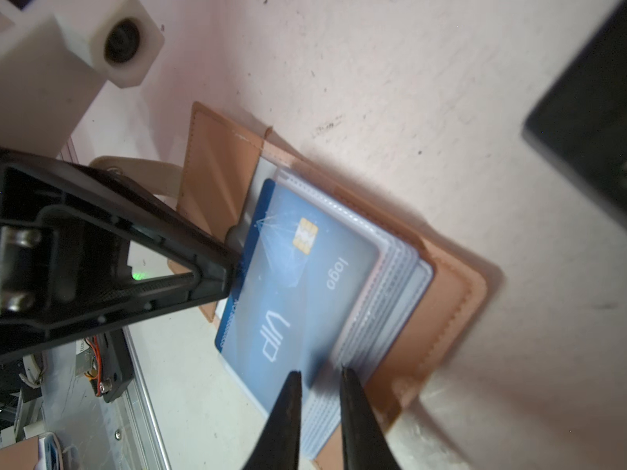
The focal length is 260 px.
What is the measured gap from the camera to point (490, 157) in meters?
0.070

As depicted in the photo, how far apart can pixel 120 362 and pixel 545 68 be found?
0.332m

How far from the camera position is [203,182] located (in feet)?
0.477

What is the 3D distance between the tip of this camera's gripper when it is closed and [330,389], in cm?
0.8

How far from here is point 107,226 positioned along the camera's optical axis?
0.099m

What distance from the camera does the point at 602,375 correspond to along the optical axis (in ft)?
0.200

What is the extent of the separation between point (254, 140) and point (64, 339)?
0.337ft

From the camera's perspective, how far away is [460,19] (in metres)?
0.072

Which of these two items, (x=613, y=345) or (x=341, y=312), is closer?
(x=613, y=345)

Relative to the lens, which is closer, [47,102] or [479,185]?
[479,185]

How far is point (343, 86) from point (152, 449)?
304mm

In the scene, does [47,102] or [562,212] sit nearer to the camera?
[562,212]

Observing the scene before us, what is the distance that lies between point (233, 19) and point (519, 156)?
5.42 inches

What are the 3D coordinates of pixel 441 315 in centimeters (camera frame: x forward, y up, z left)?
(8.0, -2.3, -3.9)

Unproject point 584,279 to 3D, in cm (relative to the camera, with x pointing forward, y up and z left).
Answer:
(6.2, -1.0, -6.6)

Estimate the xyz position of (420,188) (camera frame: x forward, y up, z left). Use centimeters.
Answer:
(8.2, 1.4, -3.4)

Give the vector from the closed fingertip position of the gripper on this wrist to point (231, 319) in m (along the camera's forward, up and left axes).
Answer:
(0.036, 0.012, 0.042)

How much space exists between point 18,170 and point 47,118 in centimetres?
4.4

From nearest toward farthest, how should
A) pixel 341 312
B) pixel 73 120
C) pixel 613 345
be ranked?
pixel 613 345 < pixel 341 312 < pixel 73 120

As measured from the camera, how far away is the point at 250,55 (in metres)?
0.124

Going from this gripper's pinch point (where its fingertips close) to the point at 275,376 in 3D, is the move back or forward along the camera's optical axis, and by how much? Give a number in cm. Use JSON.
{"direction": "forward", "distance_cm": 2.2}

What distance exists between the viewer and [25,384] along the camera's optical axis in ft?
1.734

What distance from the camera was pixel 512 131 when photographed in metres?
0.067

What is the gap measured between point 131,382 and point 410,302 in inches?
11.30

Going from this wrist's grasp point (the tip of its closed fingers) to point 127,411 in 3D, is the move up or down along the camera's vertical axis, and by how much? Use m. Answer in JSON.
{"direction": "down", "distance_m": 0.111}

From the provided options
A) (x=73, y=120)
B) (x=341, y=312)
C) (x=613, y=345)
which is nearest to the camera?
(x=613, y=345)

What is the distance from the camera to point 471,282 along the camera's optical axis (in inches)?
2.97
